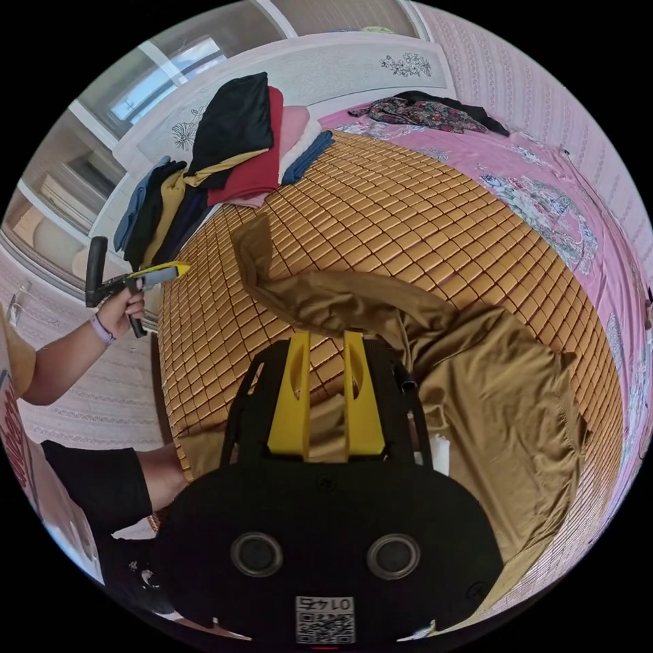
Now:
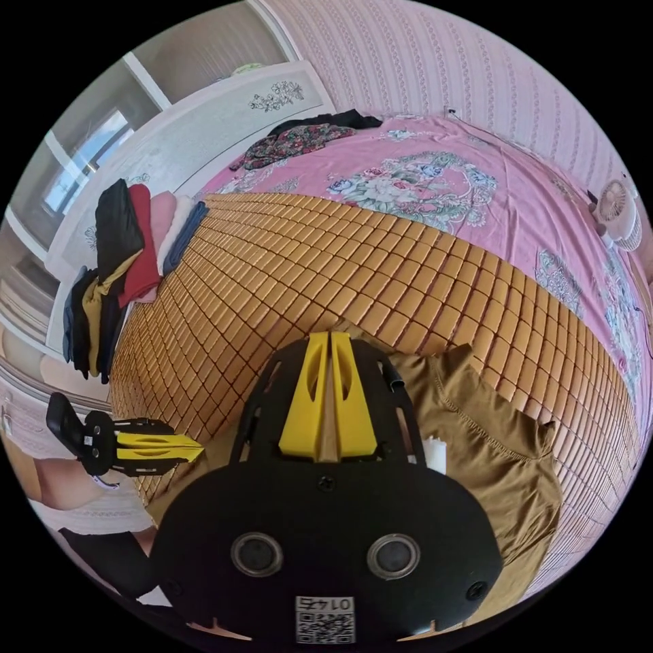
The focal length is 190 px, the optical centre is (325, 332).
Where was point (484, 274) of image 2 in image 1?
[585, 311]
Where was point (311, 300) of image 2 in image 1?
[483, 270]
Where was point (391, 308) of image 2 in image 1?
[537, 305]
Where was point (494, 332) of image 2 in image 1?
[581, 353]
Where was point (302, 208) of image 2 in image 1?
[461, 183]
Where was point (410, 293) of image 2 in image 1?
[548, 301]
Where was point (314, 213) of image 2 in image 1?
[474, 194]
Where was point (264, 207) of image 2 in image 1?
[417, 163]
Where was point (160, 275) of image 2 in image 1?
[279, 182]
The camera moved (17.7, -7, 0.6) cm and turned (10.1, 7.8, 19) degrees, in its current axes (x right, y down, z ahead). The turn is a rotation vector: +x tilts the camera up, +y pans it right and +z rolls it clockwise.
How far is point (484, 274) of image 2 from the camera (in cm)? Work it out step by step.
Same point in image 1: (585, 311)
Lens distortion: too large to triangulate
Estimated depth ≈ 18.5 cm
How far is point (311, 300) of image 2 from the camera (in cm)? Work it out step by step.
Same point in image 1: (483, 270)
Lens distortion: too large to triangulate
Estimated depth ≈ 24.5 cm
